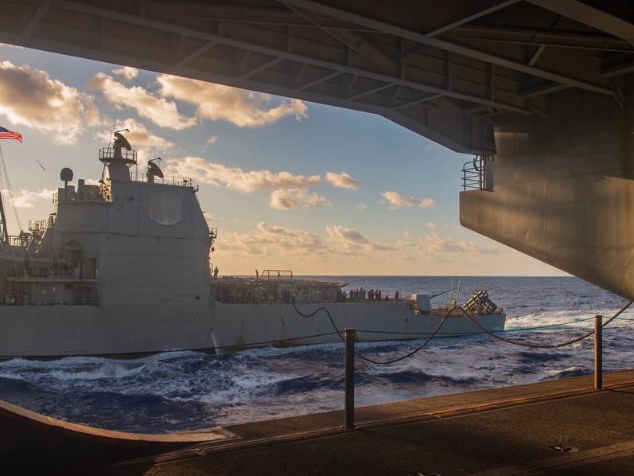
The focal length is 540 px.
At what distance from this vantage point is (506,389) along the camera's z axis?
25.4 ft

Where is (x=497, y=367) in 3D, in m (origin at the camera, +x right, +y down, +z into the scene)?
(8.14, 5.83, 23.93)

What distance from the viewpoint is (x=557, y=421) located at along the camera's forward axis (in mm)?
5886

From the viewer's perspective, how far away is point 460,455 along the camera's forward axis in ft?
15.5

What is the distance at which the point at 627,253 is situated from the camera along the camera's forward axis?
9.40 m

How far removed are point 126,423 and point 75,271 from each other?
10416 mm

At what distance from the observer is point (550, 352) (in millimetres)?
28375

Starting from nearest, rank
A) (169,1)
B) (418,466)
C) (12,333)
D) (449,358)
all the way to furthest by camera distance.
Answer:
(418,466)
(169,1)
(12,333)
(449,358)

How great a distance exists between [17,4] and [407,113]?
711 cm

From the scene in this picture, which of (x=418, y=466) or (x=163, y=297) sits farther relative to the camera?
(x=163, y=297)

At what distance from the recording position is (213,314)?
2683cm

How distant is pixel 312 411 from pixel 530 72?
37.7ft

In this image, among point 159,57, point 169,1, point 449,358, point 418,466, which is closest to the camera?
point 418,466

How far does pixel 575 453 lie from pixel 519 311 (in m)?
63.0

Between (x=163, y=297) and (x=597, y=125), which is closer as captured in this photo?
(x=597, y=125)

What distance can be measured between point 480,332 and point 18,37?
122 ft

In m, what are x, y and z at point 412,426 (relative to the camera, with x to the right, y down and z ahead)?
(1.03, 2.02, 5.74)

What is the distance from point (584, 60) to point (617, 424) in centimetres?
629

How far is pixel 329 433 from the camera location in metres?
5.48

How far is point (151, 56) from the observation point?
793 cm

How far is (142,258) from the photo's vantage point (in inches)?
992

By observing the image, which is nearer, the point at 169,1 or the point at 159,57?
the point at 169,1

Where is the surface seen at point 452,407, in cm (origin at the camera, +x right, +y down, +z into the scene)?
(168, 209, 659)
